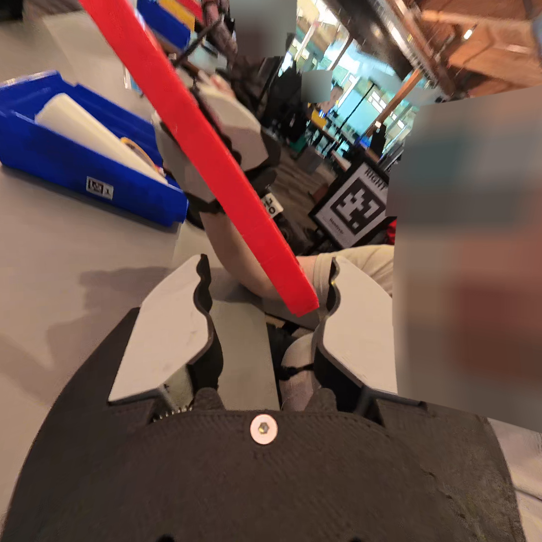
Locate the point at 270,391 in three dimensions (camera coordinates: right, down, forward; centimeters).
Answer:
(-0.1, 20.7, 38.8)

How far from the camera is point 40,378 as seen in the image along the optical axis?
244 mm

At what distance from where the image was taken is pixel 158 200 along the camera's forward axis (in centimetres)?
43.3

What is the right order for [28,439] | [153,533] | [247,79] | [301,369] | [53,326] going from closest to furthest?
[153,533]
[28,439]
[53,326]
[301,369]
[247,79]

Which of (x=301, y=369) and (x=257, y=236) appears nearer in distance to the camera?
(x=257, y=236)

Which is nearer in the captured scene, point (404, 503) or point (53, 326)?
point (404, 503)

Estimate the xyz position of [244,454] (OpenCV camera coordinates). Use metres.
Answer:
(-0.005, 0.037, 0.046)

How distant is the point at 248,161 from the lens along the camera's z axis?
18.7 centimetres

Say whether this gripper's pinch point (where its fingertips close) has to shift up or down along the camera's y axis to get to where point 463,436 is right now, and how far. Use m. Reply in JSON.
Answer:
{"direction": "down", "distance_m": 0.047}

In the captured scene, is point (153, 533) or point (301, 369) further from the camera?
point (301, 369)

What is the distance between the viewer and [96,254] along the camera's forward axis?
1.195 feet

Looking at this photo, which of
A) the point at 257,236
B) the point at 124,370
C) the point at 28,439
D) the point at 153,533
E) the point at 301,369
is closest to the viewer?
the point at 153,533

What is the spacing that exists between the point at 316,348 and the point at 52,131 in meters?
0.48

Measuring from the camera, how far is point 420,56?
4631 millimetres

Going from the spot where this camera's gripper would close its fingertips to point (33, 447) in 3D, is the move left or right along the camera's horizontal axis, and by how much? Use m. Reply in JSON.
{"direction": "left", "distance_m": 0.053}

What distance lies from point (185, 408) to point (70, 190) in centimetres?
51.4

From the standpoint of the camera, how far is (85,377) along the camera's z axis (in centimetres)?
6.3

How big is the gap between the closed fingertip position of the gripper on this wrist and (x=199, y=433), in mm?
106

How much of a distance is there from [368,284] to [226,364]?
67 millimetres

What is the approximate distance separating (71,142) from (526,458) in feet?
2.28

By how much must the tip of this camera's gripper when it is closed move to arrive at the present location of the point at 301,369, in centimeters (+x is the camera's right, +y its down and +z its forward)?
(6.6, 21.9, 33.9)

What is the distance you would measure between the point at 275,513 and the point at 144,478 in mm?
25

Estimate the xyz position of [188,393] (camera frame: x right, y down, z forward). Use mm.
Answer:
(-23, 34, 64)

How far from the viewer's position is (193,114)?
0.12 metres

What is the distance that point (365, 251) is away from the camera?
0.43 metres

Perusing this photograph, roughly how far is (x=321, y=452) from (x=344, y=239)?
3.042 feet

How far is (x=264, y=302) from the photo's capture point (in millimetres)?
673
